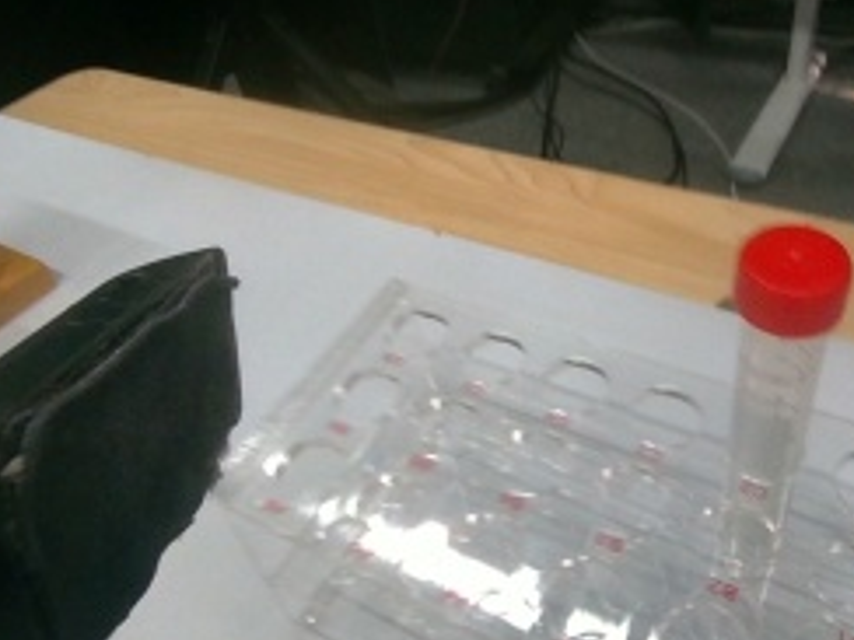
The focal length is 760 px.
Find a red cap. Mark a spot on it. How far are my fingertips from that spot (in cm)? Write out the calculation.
Where the fingertips would meet: pixel (587, 280), depth ≈ 11.2 cm
Red cap: pixel (792, 281), depth ≈ 13.6 cm
Ahead = object depth - fingertip depth = 13.6 - 11.2 = 2.4 cm
Right of the fingertips ≈ 3.9 cm
Down from the fingertips ≈ 0.2 cm
Distance = sqrt(ahead^2 + right^2 + down^2) = sqrt(2.4^2 + 3.9^2 + 0.2^2) = 4.6 cm
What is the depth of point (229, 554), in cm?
24.2
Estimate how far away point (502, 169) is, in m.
0.432
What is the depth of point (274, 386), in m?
0.296
